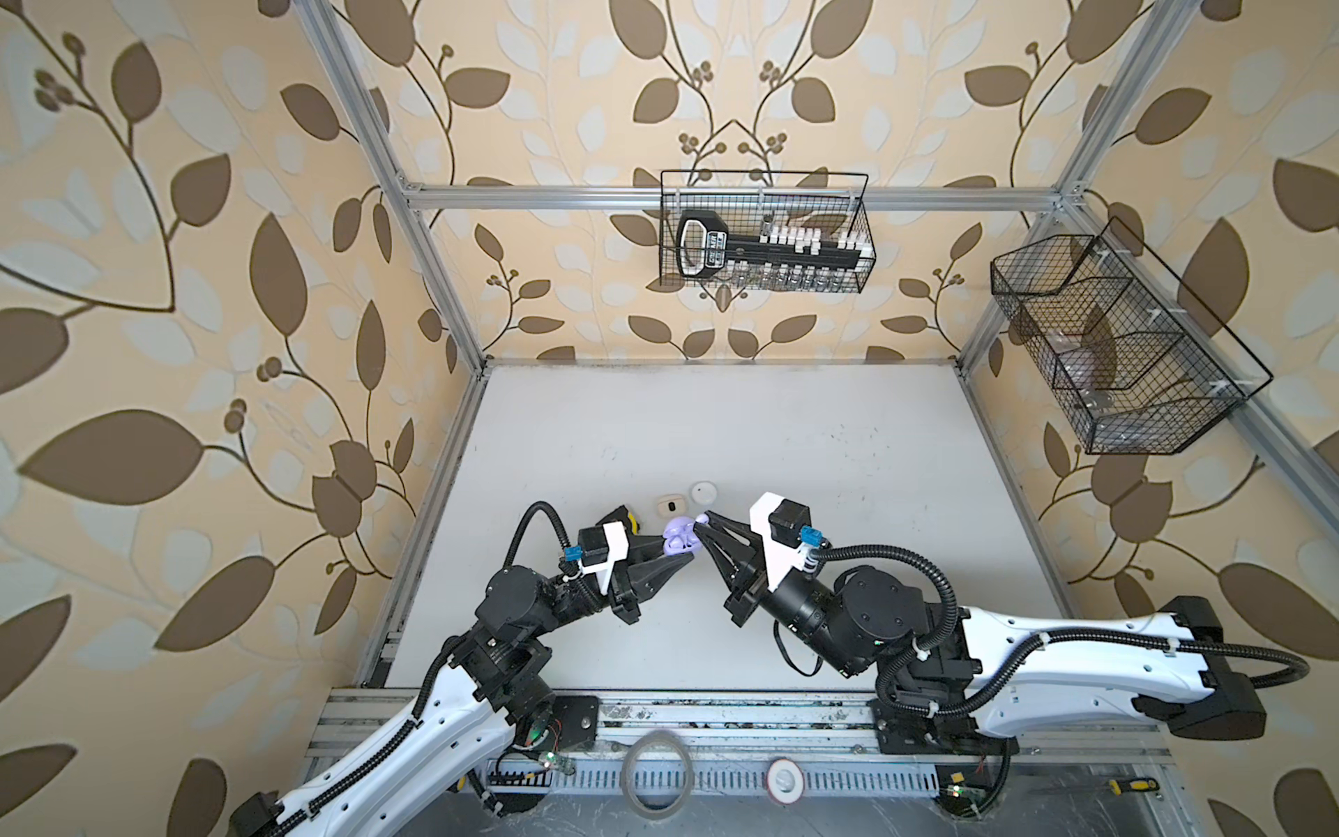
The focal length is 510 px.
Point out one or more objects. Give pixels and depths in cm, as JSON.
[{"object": "aluminium base rail", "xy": [669, 745], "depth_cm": 69.7}, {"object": "yellow handled screwdriver", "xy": [1118, 787], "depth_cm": 69.5}, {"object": "grey tape roll", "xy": [629, 762], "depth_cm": 68.6}]
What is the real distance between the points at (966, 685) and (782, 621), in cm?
16.2
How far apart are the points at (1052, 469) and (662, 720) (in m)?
0.842
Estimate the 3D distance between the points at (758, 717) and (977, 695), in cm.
39.7
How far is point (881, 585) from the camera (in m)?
0.427
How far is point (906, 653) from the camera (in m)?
0.414
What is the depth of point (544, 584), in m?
0.543
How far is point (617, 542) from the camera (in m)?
0.523
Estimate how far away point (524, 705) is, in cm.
64.4
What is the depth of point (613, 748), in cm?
72.9
